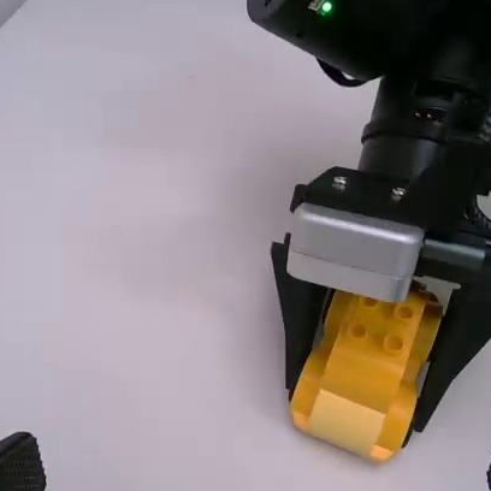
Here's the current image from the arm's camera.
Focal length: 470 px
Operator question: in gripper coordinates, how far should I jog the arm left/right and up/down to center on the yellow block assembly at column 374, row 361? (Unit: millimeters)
Right 48 millimeters and down 49 millimeters

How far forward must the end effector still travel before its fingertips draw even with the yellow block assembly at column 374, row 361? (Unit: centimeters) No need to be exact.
10 centimeters

